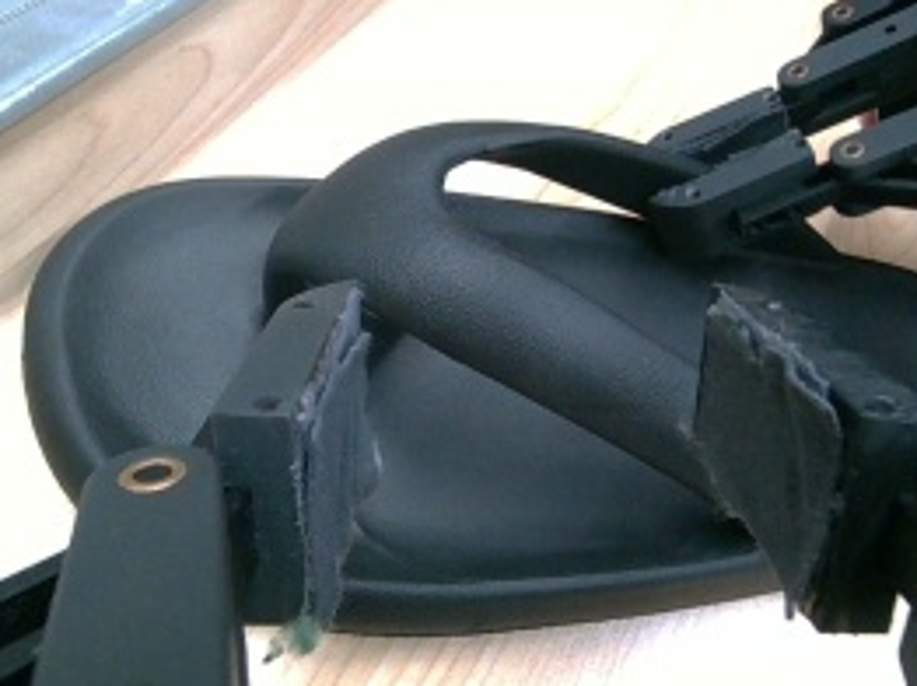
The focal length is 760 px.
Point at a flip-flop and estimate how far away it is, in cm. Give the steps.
Pixel: (526, 530)
Edge pixels: (508, 123), (557, 621)
Size in pixels = sqrt((557 - 508)**2 + (621 - 123)**2) = 500 px
True size ~ 11.6 cm
Depth = focal length * true size / size in pixels = 760 * 11.6 / 500 = 17.6 cm
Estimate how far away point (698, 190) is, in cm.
20.2
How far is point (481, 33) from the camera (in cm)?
27.4
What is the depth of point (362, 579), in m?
0.162
